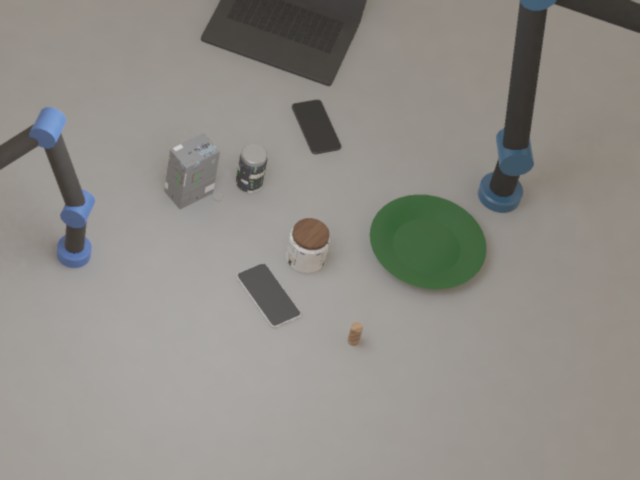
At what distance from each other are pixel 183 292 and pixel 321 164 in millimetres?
496

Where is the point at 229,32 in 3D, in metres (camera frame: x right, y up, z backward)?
(-0.216, 0.494, -4.914)

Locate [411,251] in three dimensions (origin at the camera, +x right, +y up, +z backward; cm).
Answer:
(20.4, -2.6, -460.4)

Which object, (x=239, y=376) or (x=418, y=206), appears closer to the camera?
(x=239, y=376)

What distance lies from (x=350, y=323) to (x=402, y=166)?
1.549 ft

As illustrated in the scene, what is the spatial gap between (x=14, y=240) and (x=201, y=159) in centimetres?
44.1

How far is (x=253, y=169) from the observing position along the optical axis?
4.570m

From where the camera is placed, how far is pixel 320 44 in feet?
16.189

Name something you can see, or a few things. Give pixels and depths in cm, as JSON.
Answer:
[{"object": "phone", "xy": [268, 295], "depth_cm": 446.7}, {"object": "box", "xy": [191, 171], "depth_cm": 449.3}]

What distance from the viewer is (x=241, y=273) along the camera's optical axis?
4.493 m

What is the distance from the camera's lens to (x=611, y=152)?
16.002 ft

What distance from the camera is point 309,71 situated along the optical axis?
487.6cm

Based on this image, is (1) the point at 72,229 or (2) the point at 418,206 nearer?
(1) the point at 72,229

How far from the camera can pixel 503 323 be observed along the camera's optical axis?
14.847ft

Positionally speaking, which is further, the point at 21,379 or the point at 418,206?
the point at 418,206

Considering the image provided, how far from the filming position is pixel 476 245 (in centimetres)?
462.6

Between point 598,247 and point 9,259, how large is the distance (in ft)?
4.355

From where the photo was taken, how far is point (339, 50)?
4.932 m
